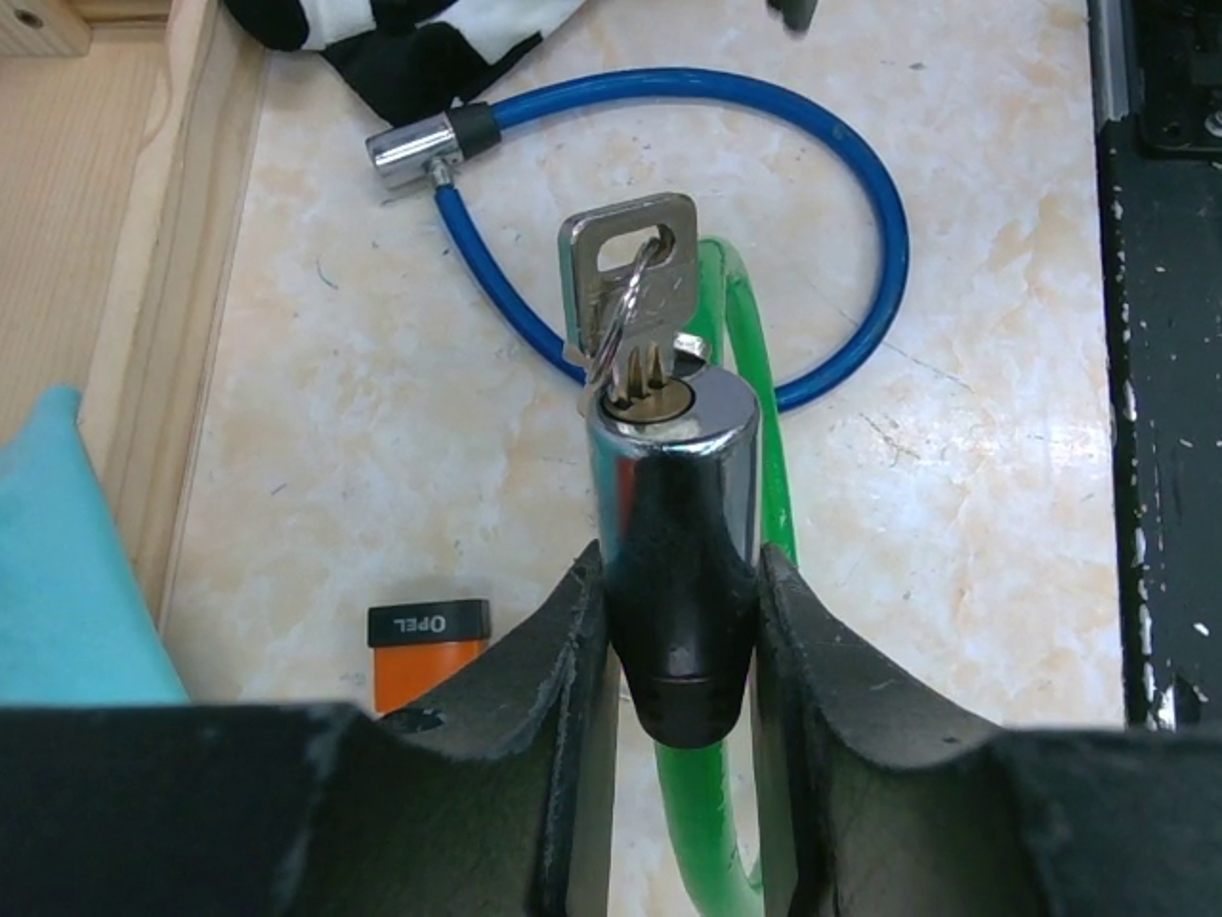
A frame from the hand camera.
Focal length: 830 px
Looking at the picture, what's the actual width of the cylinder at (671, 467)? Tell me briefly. To fit around the cylinder at (671, 467), the fingers should spread 1.9 centimetres.
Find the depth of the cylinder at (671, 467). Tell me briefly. Measured from the camera, the cylinder at (671, 467) is 9.3 centimetres away.
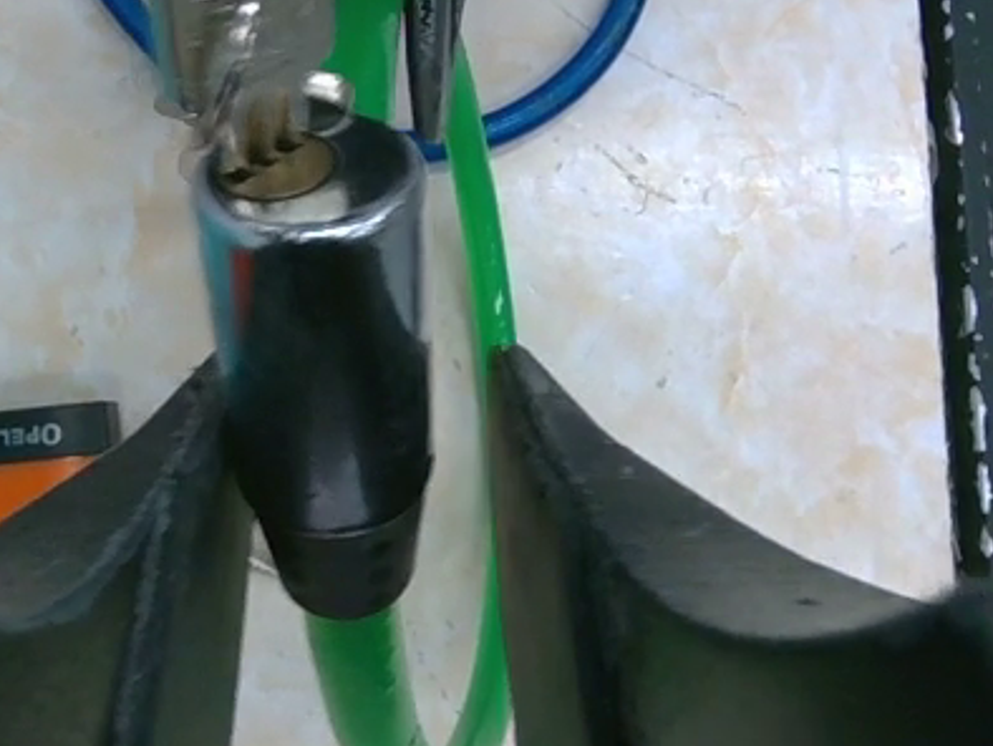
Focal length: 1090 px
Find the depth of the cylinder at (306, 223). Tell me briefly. Measured from the camera, the cylinder at (306, 223) is 10.1 centimetres away.
